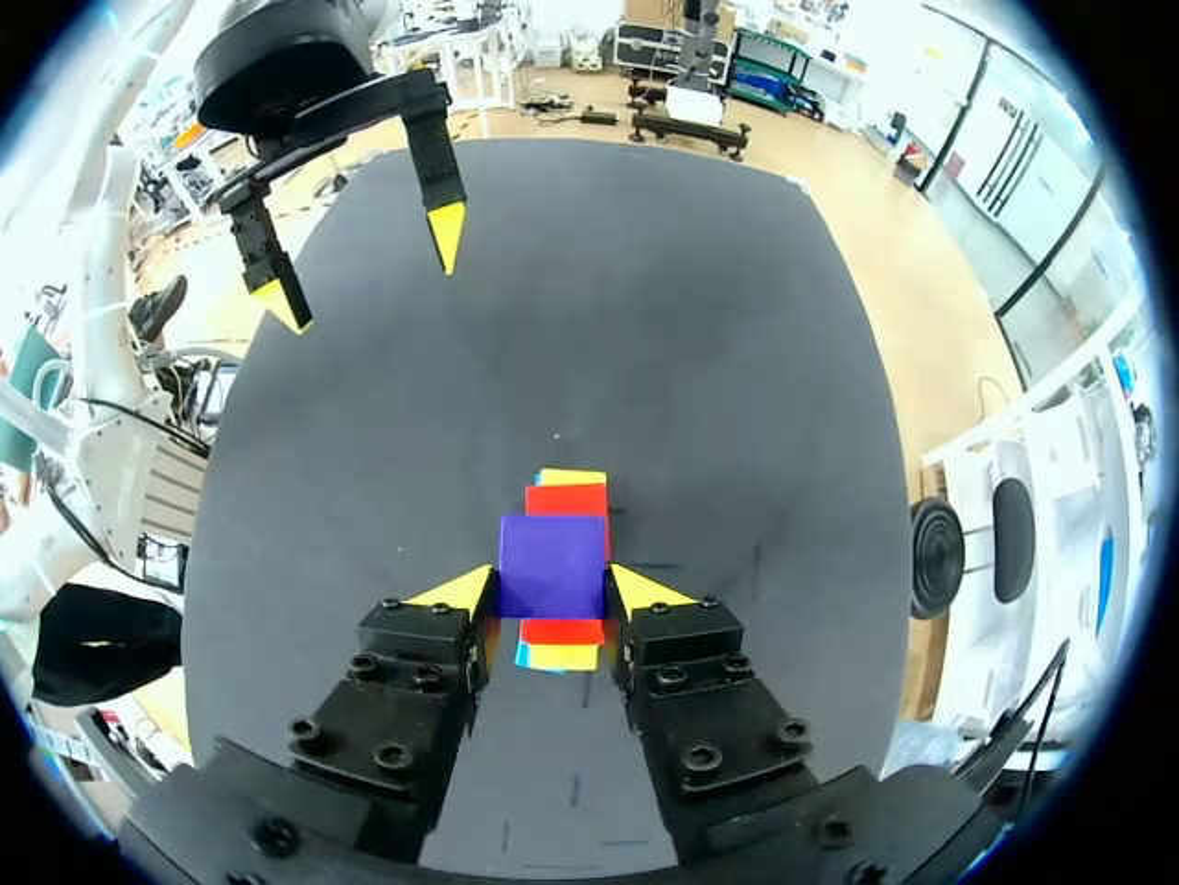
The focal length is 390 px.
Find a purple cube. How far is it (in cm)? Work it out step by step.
Location: (549, 554)
Edges: (500, 566), (605, 566)
Span in pixels = 605 - 500 = 105 px
Real span: about 3.0 cm
Depth = focal length * real span / span in pixels = 390 * 3.0 / 105 = 11.1 cm
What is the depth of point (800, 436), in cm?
27.9
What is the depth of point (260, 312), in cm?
130.4
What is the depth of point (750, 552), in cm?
24.6
